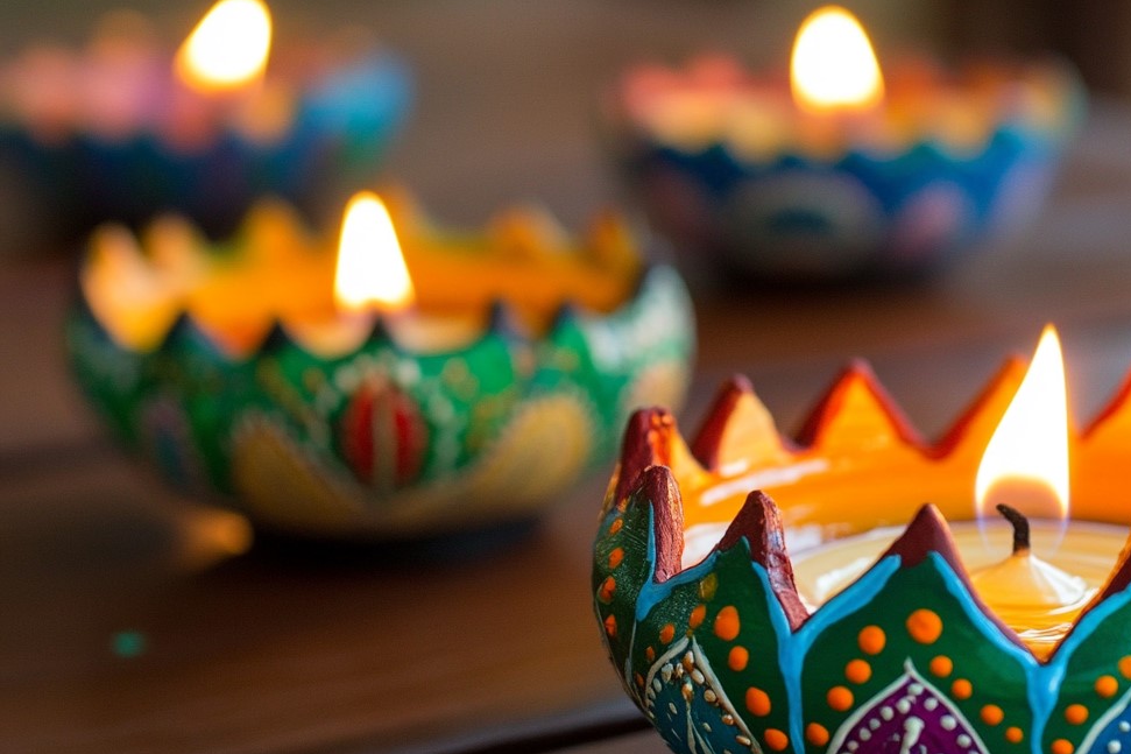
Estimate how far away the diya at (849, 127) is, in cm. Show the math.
Endpoints: (620, 154), (1078, 121)
True size ~ 9.1 cm
Size in the image = sqrt((1078 - 620)**2 + (154 - 121)**2) = 459 px
Focal length ~ 4030 px
Depth = focal length * true size / size in the image = 4030 * 9.1 / 459 = 79.9 cm
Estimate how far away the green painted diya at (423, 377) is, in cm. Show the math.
Endpoints: (70, 370), (694, 334)
True size ~ 9.3 cm
Size in the image = sqrt((694 - 70)**2 + (370 - 334)**2) = 625 px
Depth = focal length * true size / size in the image = 4030 * 9.3 / 625 = 60.0 cm
